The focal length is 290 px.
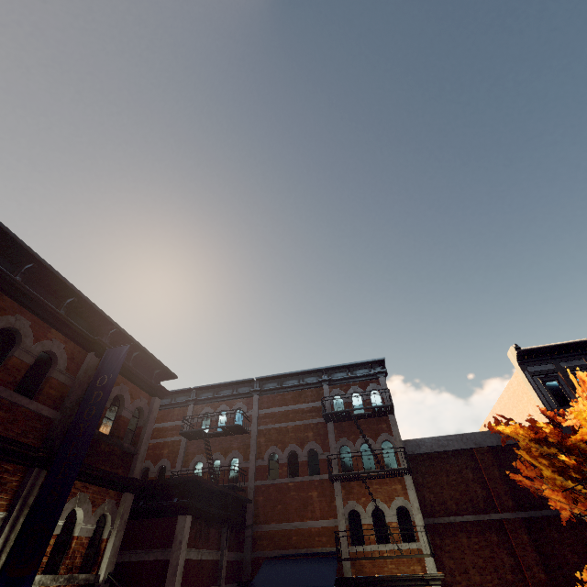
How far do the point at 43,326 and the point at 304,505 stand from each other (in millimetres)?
12047

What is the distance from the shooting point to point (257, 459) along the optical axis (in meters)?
14.5

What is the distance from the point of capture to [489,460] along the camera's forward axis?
14055mm

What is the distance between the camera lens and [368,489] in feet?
37.7

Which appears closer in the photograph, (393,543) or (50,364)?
(50,364)

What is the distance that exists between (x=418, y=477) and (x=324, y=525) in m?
5.43

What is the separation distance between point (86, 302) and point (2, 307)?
1773mm

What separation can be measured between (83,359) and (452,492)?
16227 millimetres

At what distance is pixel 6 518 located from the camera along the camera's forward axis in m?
5.60

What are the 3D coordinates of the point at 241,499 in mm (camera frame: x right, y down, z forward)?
(-2193, 8715, 12422)

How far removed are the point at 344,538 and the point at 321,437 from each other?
12.9 feet

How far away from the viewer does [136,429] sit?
9.44 m

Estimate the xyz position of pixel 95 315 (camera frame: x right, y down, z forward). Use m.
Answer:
(-5.61, 0.61, 8.33)

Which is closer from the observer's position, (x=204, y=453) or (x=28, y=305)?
(x=28, y=305)

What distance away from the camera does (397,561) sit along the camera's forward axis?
10.9 metres

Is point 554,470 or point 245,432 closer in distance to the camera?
point 554,470

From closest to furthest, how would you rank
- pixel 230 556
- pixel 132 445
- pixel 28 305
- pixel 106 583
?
pixel 28 305
pixel 106 583
pixel 132 445
pixel 230 556

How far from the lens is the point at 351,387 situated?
15.7m

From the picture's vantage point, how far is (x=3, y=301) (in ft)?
20.7

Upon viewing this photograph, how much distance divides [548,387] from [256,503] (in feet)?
55.6

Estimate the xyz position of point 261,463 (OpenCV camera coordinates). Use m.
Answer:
(-1.54, 8.28, 14.29)

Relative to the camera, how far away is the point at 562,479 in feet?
25.0

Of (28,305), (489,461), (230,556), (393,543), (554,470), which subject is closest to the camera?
(28,305)
